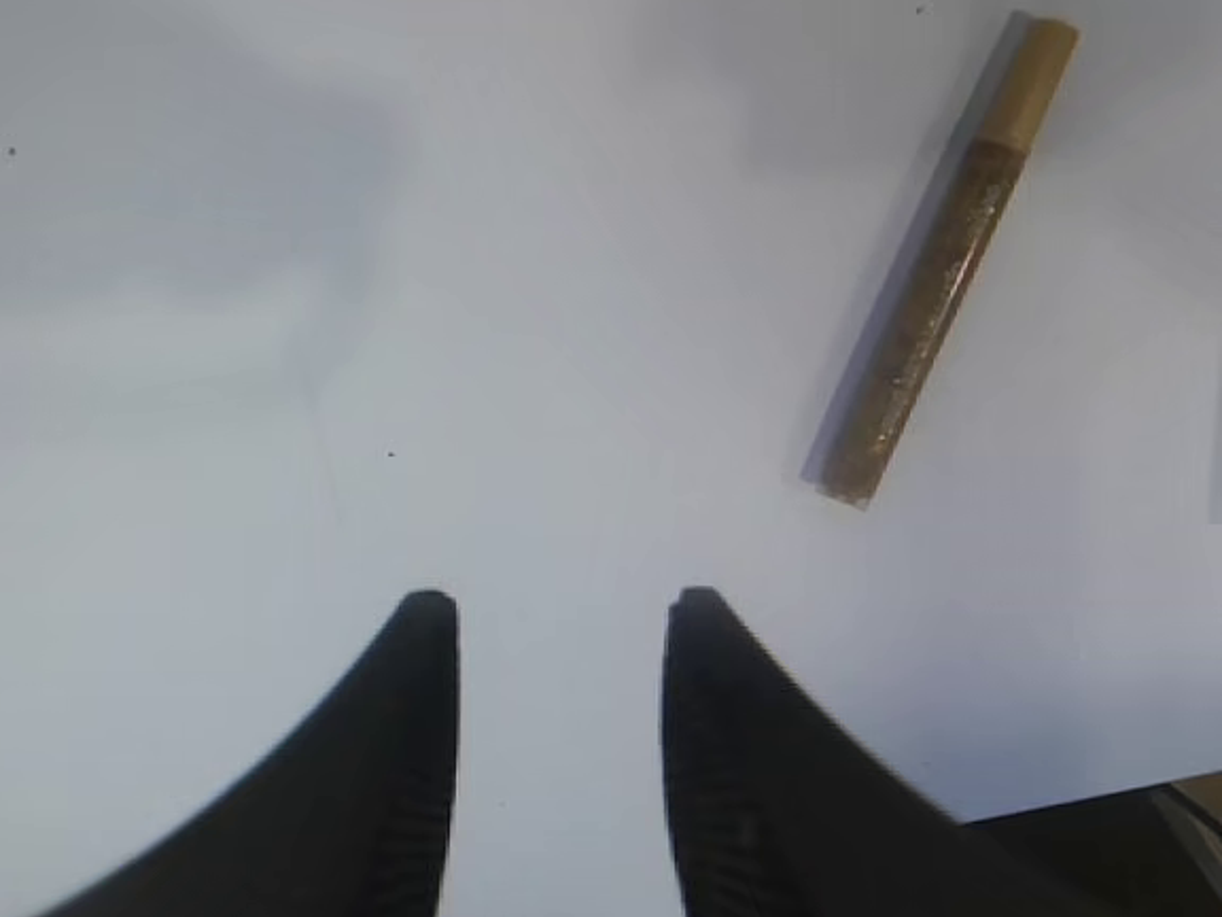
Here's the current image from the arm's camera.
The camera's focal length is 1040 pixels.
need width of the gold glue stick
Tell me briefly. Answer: Looks like 0.6 inches.
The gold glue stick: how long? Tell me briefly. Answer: Around 5.1 inches, longest side.
